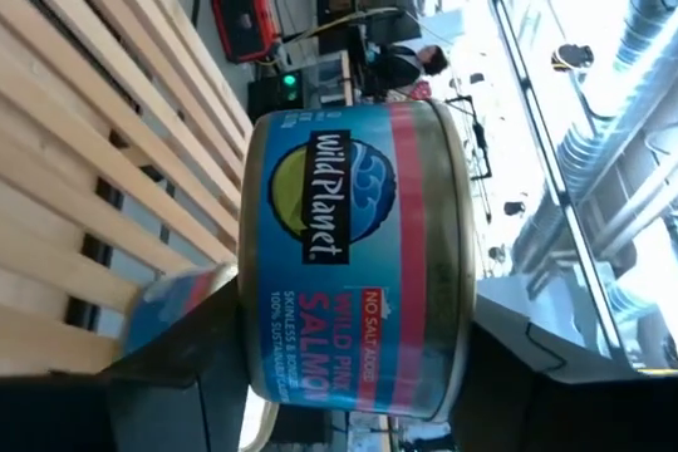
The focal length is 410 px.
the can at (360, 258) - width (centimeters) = 4.5
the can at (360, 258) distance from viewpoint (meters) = 0.078
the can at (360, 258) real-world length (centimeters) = 6.8
